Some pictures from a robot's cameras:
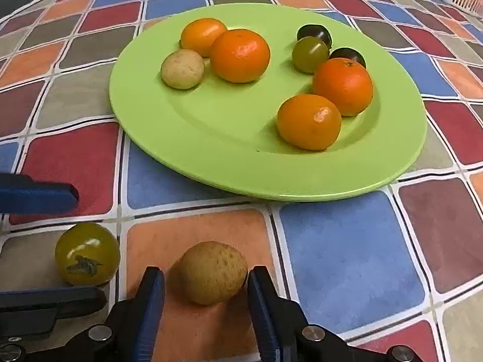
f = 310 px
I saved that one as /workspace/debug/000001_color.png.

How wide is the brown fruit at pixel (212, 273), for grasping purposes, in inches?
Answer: Around 1.1 inches
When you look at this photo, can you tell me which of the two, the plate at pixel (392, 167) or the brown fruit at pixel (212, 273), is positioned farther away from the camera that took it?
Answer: The plate
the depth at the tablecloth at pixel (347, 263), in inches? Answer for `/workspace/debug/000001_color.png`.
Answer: Around 5.3 inches
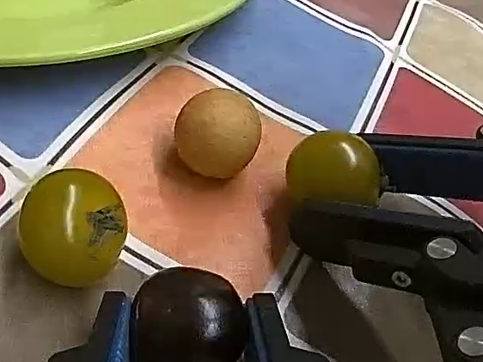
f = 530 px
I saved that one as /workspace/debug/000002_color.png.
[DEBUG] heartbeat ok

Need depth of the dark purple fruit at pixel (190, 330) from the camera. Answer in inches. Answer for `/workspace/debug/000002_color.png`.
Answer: Around 4.3 inches
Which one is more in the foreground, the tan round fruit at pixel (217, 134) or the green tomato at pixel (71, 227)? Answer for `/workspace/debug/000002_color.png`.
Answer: The green tomato
